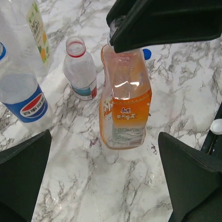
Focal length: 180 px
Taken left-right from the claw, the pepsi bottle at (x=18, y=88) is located 0.121 meters left.
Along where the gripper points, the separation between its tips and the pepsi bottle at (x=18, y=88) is 0.103 meters.
